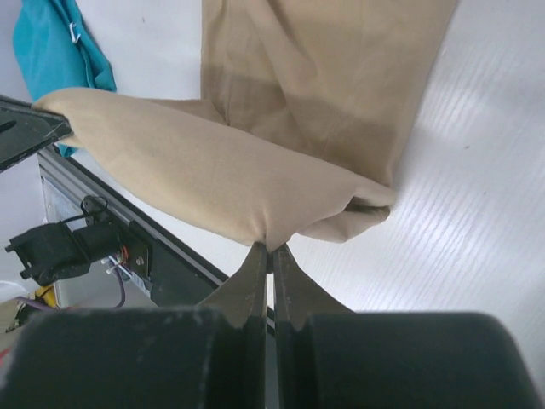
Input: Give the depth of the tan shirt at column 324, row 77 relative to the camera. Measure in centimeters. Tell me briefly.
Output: The tan shirt at column 324, row 77 sits about 27.9 cm away.
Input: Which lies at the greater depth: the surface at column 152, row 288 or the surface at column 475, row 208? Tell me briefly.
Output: That would be the surface at column 152, row 288.
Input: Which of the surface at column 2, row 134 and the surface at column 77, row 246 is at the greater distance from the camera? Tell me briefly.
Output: It's the surface at column 77, row 246.
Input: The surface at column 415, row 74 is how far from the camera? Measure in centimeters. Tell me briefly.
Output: 24.0 cm from the camera.
